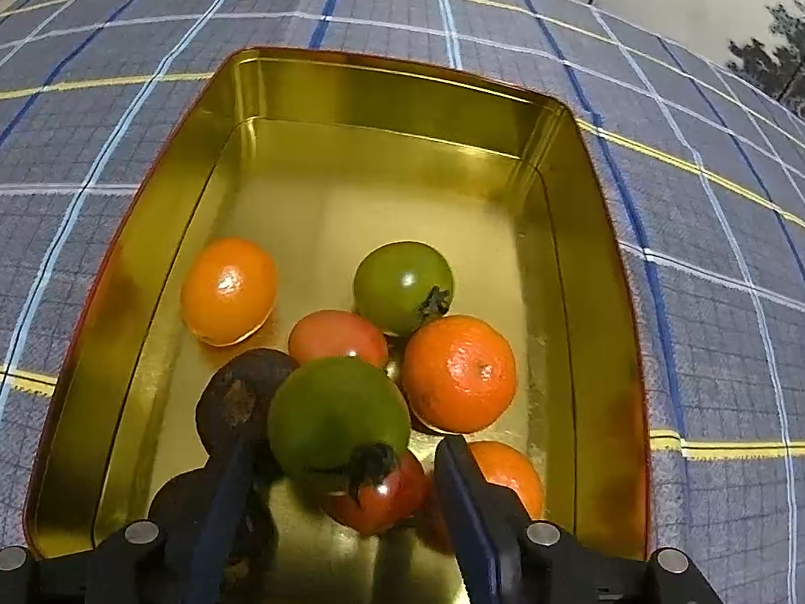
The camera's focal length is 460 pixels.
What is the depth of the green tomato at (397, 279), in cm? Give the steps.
Physical size ≈ 3.1 cm
Edge pixels: (380, 247), (422, 323)
Apparent size = √((422 - 380)² + (323 - 247)²) = 87 px
Depth = focal length · physical size / apparent size = 460 · 3.1 / 87 = 16.4 cm
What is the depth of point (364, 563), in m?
0.14
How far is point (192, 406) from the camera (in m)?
0.16
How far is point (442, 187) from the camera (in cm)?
22.4
